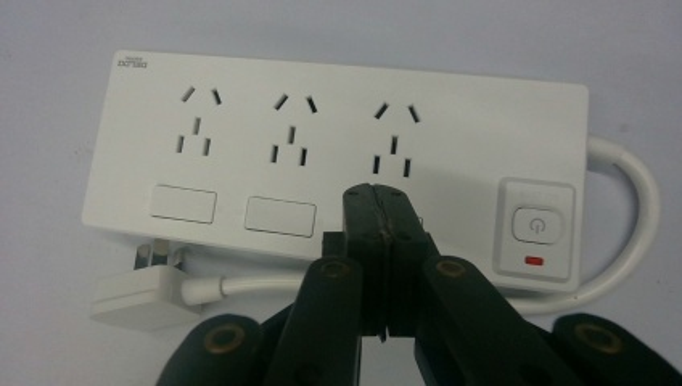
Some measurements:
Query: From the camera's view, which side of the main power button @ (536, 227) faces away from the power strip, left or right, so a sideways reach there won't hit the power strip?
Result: Right.
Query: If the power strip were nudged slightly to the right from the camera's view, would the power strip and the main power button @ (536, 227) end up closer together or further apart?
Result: Closer together.
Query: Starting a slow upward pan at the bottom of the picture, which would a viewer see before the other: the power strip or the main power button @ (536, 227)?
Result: The main power button.
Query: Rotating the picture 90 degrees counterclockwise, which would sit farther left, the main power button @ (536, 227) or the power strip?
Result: The power strip.
